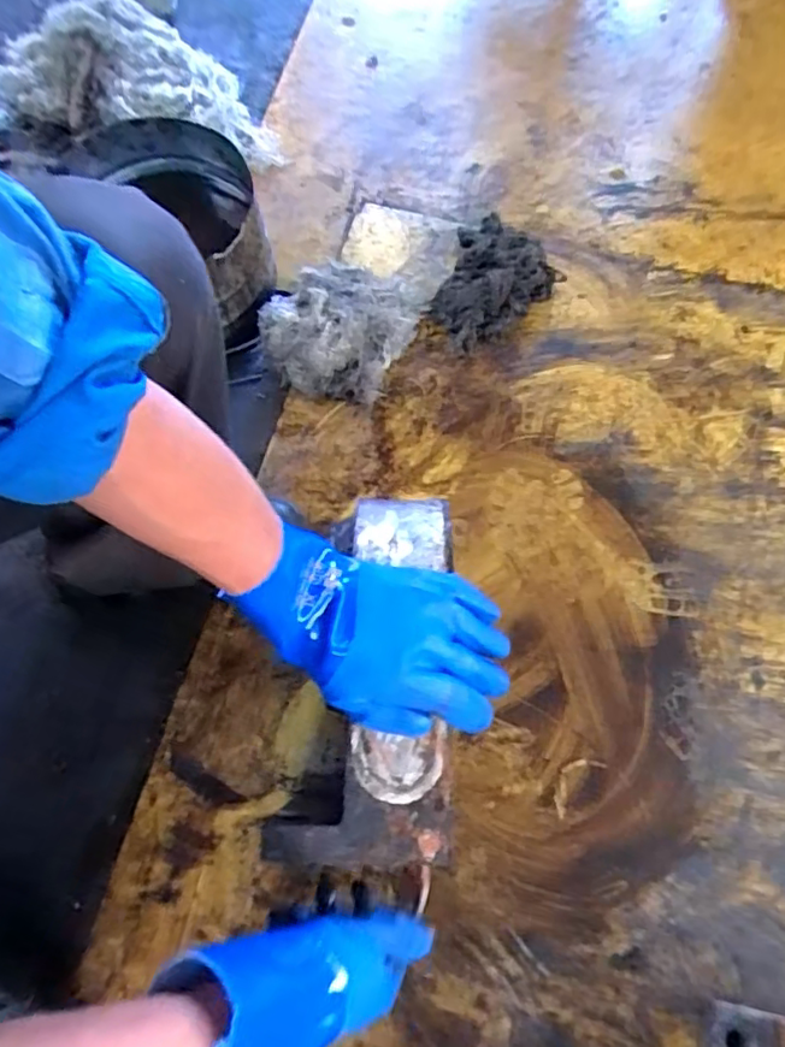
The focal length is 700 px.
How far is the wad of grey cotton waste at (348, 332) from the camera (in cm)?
85.4
